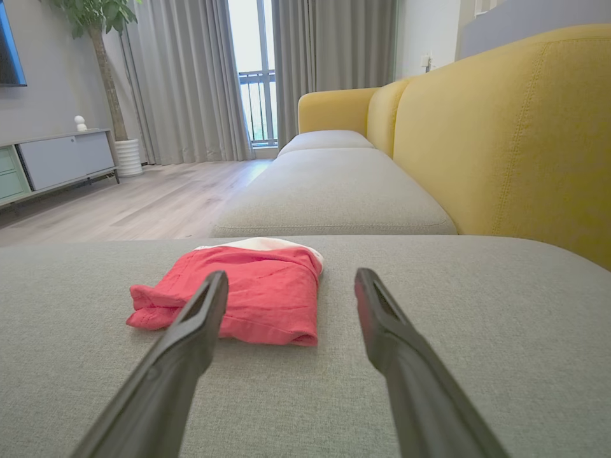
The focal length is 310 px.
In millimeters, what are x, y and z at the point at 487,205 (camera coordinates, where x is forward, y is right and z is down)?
(625, 350, -45)

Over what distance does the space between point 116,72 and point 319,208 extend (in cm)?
382.5

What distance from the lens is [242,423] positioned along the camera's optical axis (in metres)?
0.198

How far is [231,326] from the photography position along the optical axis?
0.238 meters

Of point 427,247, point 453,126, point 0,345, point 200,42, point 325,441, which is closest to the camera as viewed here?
point 325,441

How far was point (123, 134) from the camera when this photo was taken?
3217mm

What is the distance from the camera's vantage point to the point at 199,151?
3.896 meters

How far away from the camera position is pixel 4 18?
2100 mm

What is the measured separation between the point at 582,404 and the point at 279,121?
3788mm

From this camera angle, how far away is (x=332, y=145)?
5.820ft

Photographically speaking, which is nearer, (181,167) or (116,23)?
(116,23)

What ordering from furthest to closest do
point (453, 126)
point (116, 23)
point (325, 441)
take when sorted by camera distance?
point (116, 23) > point (453, 126) > point (325, 441)

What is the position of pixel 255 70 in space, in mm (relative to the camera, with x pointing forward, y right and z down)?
(3705, -580, -1815)

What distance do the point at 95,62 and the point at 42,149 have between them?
5.123 feet

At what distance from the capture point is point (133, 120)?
12.246ft

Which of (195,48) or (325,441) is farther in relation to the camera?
(195,48)

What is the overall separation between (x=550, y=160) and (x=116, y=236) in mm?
1771

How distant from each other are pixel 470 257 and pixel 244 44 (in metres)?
3.959

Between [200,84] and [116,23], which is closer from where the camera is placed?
[116,23]

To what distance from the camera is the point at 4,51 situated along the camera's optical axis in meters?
2.107

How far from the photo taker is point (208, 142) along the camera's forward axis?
3858 mm

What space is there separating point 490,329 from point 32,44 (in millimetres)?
3569

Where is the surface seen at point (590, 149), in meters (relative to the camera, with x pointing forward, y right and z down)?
(0.535, 0.468, -0.130)
